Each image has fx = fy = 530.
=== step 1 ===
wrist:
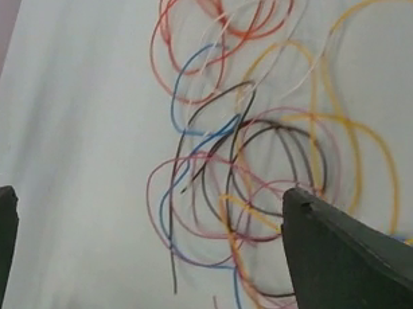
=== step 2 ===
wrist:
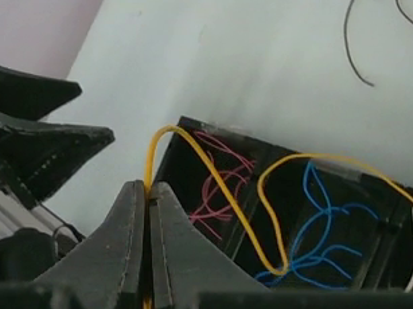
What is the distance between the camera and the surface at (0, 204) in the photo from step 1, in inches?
~4.9 inches.

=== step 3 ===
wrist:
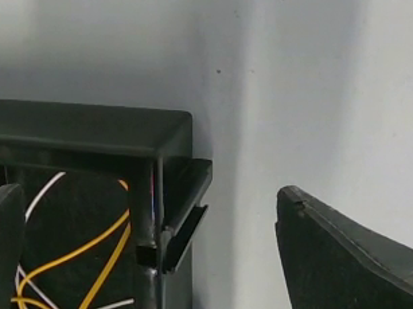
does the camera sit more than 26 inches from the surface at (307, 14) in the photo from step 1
No.

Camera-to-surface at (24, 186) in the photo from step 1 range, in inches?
~24.7 inches.

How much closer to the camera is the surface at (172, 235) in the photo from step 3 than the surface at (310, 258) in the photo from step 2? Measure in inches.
12.9 inches.

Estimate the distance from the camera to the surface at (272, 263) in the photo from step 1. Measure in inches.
~13.5 inches.

